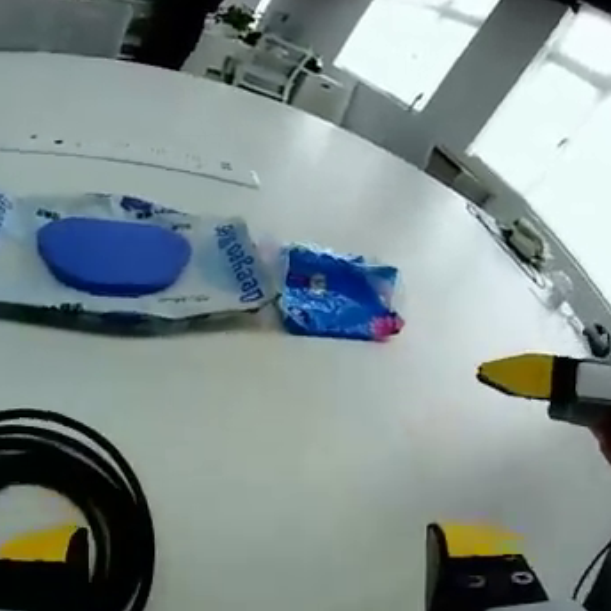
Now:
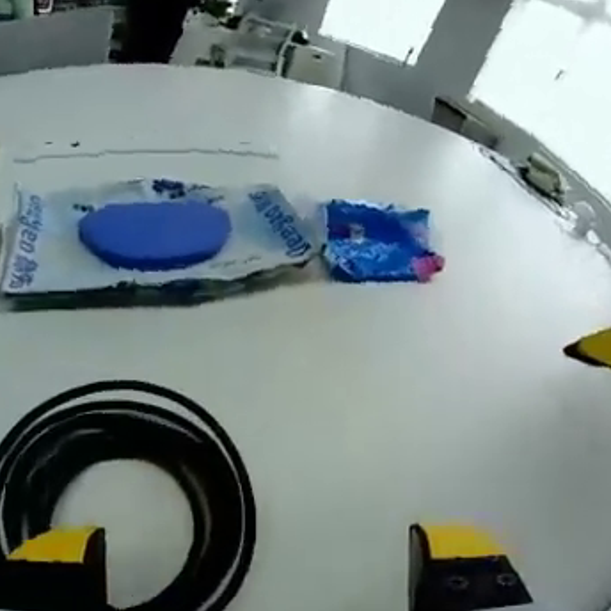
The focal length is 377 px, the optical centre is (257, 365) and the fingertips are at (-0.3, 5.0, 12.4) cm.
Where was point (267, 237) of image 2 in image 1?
[224, 275]
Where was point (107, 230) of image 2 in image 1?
[63, 245]
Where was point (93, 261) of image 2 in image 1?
[45, 275]
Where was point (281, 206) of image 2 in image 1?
[243, 246]
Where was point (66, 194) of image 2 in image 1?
[33, 198]
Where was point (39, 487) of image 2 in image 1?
out of view
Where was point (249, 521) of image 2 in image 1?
[150, 558]
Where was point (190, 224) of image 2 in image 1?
[149, 251]
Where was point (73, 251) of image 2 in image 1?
[29, 260]
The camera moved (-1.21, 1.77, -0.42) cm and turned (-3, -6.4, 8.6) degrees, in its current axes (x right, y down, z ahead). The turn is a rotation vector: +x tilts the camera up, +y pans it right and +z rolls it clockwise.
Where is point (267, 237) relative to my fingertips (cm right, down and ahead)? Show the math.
In image 1: (224, 275)
Lens distortion: too large to triangulate
Estimated depth: about 26.1 cm
Right of the camera: about 0.7 cm
Down from the camera: about -9.3 cm
From the fingertips = (right, down, depth) - fingertips = (0.7, -9.3, 26.1) - (-0.3, 5.0, 12.4) = (1.0, -14.3, 13.7) cm
Is that point where the fingertips would close? no
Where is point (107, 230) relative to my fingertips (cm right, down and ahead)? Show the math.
In image 1: (63, 245)
Lens distortion: too large to triangulate
Estimated depth: about 22.6 cm
Right of the camera: about -10.0 cm
Down from the camera: about -9.1 cm
From the fingertips = (right, down, depth) - fingertips = (-10.0, -9.1, 22.6) - (-0.3, 5.0, 12.4) = (-9.7, -14.1, 10.2) cm
Is that point where the fingertips would close? no
